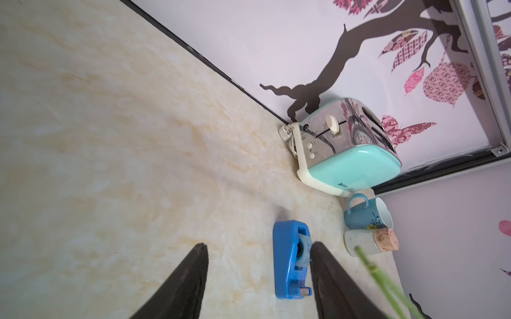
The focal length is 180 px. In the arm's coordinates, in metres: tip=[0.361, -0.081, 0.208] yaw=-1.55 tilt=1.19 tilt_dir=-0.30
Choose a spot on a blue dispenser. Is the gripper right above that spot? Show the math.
Blue dispenser: at (290, 249)
Where the gripper would land: (161, 272)
Gap right in the image ≈ 0.193 m
Gap up in the image ≈ 0.035 m
Image right, in the arm's axes = (cos(yaw), sin(yaw)) = (cos(-1.55), sin(-1.55)) = (0.021, -1.000)
Image up, in the arm's axes = (-sin(yaw), cos(yaw)) = (1.000, 0.021)
Move = gap right * image right + gap up * image up = 0.193 * (0.021, -1.000) + 0.035 * (1.000, 0.021) = (0.039, -0.192) m
Goal = tip + move = (0.361, -0.081) + (0.039, -0.192) = (0.400, -0.273) m
Distance to move = sqrt(0.039^2 + (-0.192)^2) = 0.196 m
Lined up (within 0.02 m)? 0.196 >= 0.02, so no
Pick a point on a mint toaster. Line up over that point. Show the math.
Mint toaster: at (341, 146)
Where the gripper would land: (161, 272)
Gap right in the image ≈ 0.279 m
Gap up in the image ≈ 0.225 m
Image right, in the arm's axes = (cos(yaw), sin(yaw)) = (cos(-1.55), sin(-1.55)) = (0.021, -1.000)
Image up, in the arm's axes = (-sin(yaw), cos(yaw)) = (1.000, 0.021)
Move = gap right * image right + gap up * image up = 0.279 * (0.021, -1.000) + 0.225 * (1.000, 0.021) = (0.231, -0.274) m
Goal = tip + move = (0.361, -0.081) + (0.231, -0.274) = (0.592, -0.355) m
Distance to move = sqrt(0.231^2 + (-0.274)^2) = 0.358 m
Lined up to begin with (within 0.02 m)? 0.358 >= 0.02, so no
